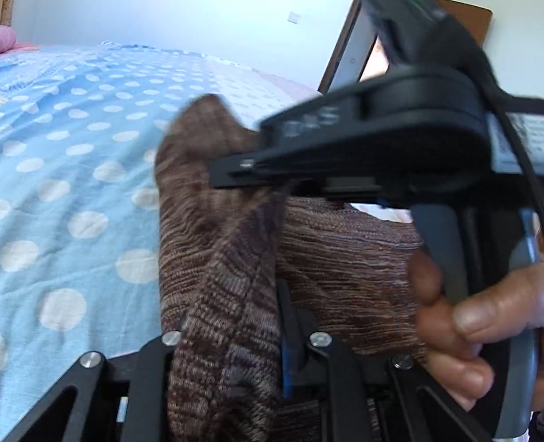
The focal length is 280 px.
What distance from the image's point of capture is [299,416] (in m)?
0.108

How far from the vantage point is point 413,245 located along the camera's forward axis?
0.913ft

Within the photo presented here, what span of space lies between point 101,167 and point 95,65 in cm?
47.7

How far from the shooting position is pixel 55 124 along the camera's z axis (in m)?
0.246

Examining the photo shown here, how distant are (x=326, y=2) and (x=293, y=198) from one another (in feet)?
7.479

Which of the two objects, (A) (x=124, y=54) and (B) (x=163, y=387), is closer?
(B) (x=163, y=387)

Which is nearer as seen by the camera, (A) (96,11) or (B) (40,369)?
(B) (40,369)

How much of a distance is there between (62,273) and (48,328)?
3.8 cm

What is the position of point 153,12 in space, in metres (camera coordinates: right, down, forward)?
(-0.804, -1.495, 1.390)

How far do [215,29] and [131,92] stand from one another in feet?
5.650

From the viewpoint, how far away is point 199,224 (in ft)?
0.394

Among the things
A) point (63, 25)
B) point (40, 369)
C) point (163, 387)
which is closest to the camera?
point (163, 387)

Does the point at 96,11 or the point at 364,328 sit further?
the point at 96,11

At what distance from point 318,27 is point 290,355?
2398 millimetres

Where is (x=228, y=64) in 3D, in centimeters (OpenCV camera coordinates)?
(-16.5, -64.5, 98.7)

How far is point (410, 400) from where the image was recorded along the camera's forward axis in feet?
0.175

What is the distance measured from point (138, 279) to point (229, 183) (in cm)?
7.8

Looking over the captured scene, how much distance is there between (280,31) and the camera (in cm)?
176.6

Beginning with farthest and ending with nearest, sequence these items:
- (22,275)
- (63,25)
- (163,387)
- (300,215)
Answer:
(63,25) → (300,215) → (22,275) → (163,387)

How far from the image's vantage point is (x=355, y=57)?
3.536m

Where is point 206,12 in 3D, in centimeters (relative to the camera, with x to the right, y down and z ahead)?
(-43.8, -151.8, 152.1)

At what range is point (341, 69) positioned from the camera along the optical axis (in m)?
3.611

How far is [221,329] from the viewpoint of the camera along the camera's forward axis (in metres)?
0.084
